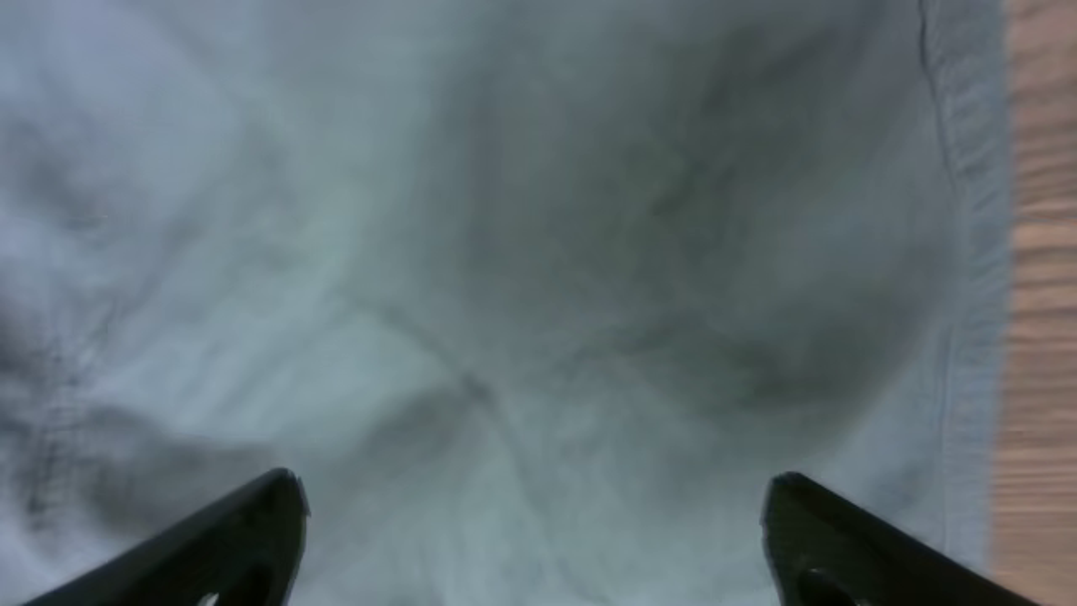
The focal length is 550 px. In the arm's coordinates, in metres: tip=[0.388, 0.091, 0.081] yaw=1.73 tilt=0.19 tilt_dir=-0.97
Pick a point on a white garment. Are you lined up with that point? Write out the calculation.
White garment: pixel (535, 263)
Spot straight below the gripper: (582, 278)
Error right in the picture ≈ -0.015 m
Error up in the picture ≈ 0.003 m
Picture right, in the arm's axes = (cos(yaw), sin(yaw)) = (cos(1.73), sin(1.73)) = (-0.159, 0.987)
Picture up, in the arm's axes = (-sin(yaw), cos(yaw)) = (-0.987, -0.159)
Move = error right * picture right + error up * picture up = -0.015 * (-0.159, 0.987) + 0.003 * (-0.987, -0.159) = (-0.001, -0.015) m
Target = tip + move = (0.388, 0.091) + (-0.001, -0.015) = (0.387, 0.076) m
Length of the move = sqrt((-0.001)^2 + (-0.015)^2) = 0.015 m
Lined up (within 0.02 m)? 0.015 < 0.02, so yes
